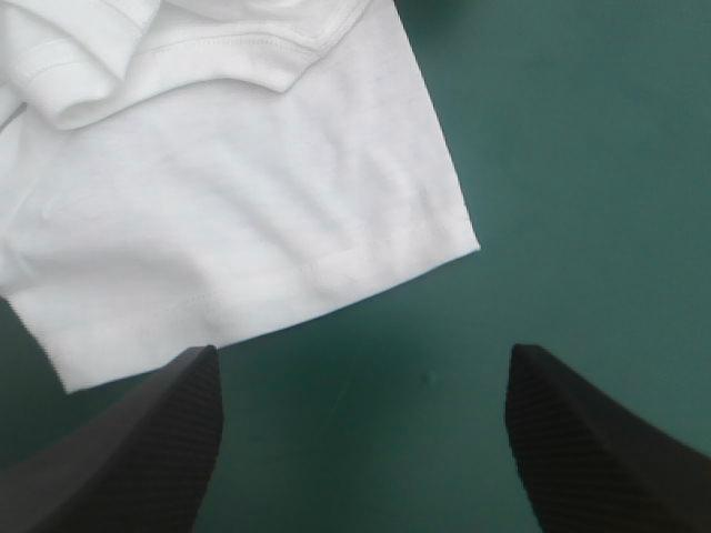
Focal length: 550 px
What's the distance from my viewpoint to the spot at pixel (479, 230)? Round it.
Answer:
0.25 m
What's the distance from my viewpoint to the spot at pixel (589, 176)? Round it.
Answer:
0.25 m
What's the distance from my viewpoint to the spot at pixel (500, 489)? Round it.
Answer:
0.23 m
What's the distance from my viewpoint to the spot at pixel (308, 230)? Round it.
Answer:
0.24 m
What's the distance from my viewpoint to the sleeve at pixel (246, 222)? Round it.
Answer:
0.24 m
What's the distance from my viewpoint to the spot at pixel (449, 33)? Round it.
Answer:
0.26 m
